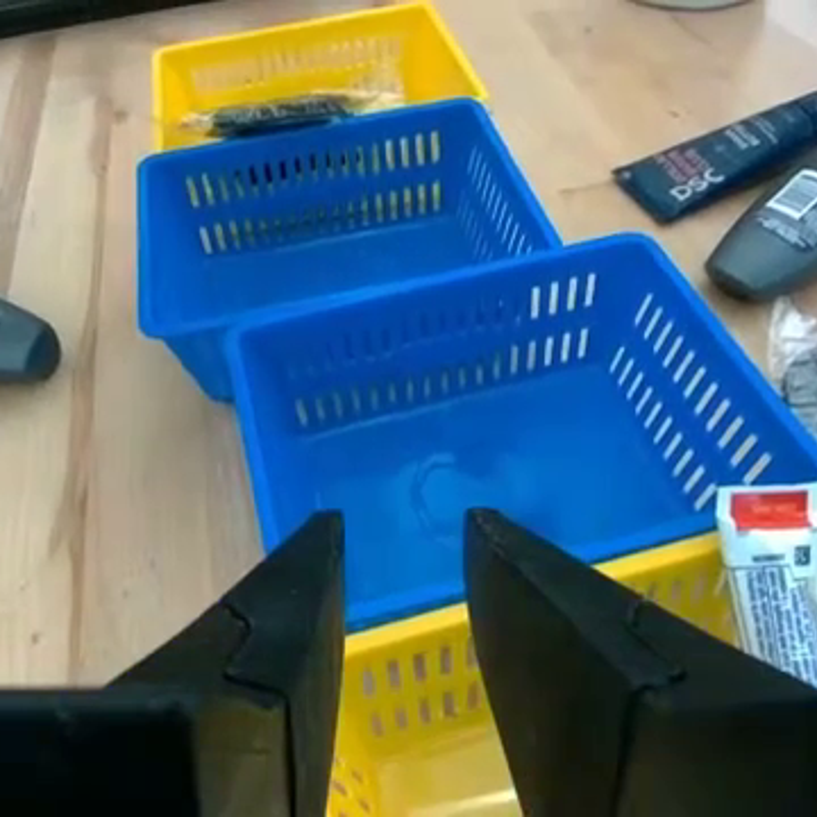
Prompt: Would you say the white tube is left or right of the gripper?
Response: right

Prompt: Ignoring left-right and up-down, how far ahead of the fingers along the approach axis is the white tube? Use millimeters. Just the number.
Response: 50

